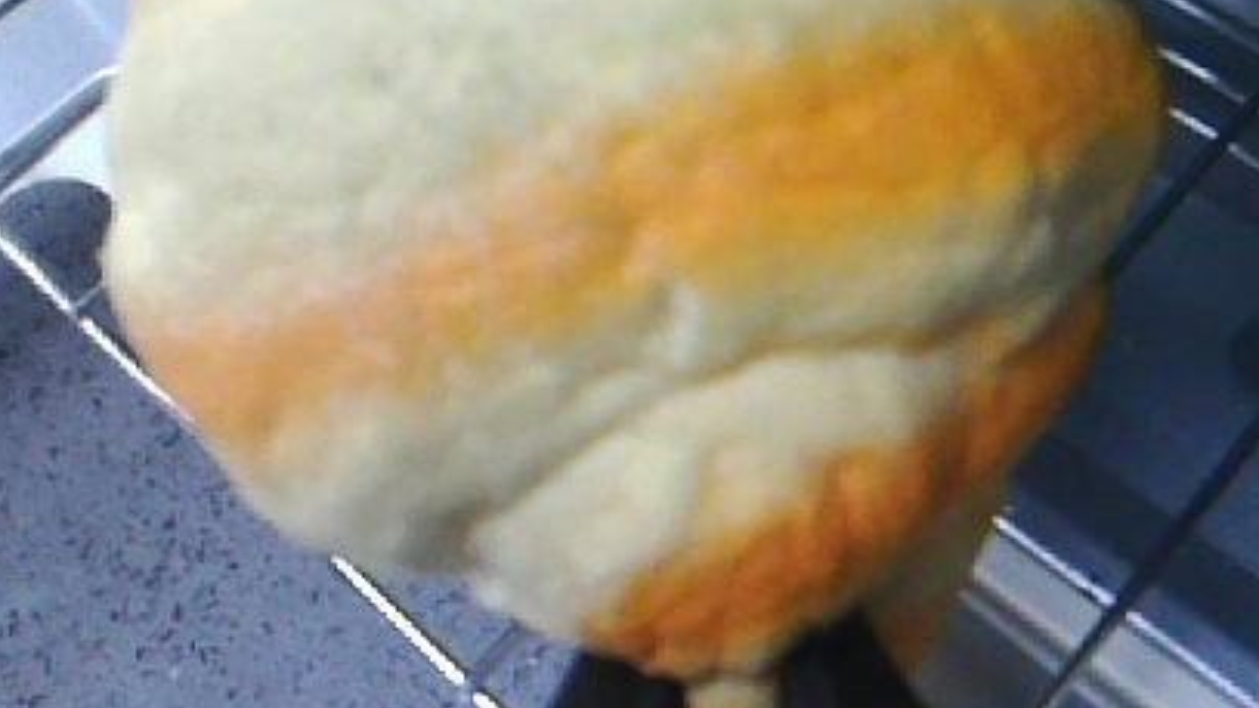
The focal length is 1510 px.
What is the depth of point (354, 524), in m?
0.095
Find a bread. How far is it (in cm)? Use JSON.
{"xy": [632, 159], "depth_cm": 9.6}
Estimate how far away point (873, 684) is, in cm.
9.5
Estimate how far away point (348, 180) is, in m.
0.095
